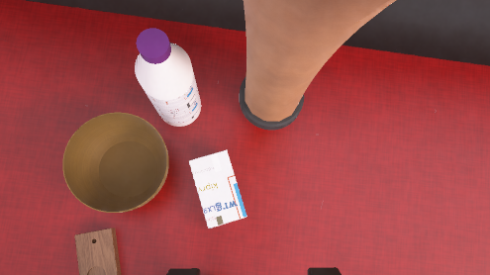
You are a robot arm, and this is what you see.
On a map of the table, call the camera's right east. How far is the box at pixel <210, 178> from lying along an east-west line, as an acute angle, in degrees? 73
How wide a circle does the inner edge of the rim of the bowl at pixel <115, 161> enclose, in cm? 11.8
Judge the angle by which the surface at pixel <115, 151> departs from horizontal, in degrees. 1
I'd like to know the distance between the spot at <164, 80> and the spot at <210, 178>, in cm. 14.6
